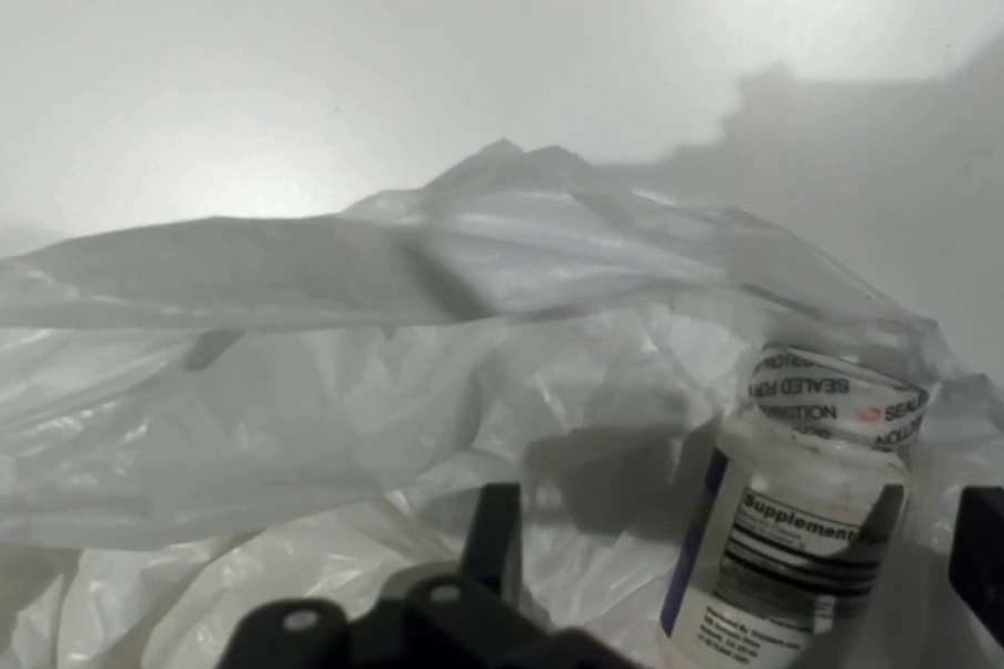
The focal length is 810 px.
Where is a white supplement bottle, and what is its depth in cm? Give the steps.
Position in the image: (782, 529)
Endpoints: (700, 502), (882, 561)
Apparent span = sqrt((882 - 700)^2 + (561 - 502)^2) = 191 px
True span ≈ 4.2 cm
Depth = focal length * true span / apparent span = 810 * 4.2 / 191 = 17.8 cm
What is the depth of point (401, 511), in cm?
21.6
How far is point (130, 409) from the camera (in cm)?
17.6
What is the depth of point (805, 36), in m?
0.202
